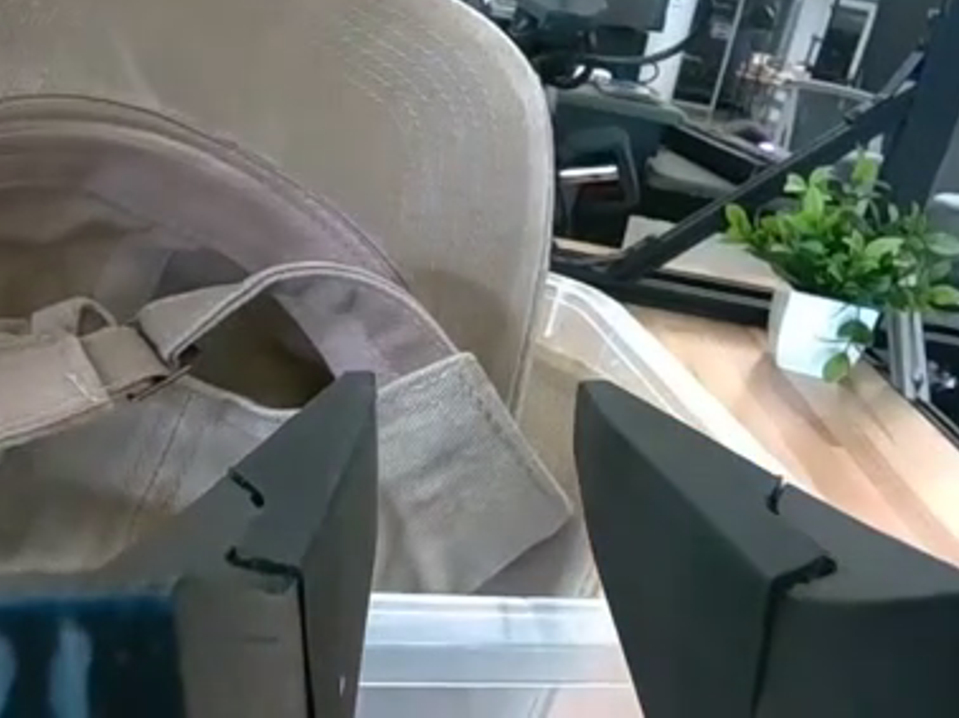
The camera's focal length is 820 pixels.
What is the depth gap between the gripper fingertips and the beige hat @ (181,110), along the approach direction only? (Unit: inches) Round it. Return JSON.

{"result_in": 4}

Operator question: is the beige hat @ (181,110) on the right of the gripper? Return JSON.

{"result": false}

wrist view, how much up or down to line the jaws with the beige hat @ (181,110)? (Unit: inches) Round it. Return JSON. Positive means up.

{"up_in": 1}

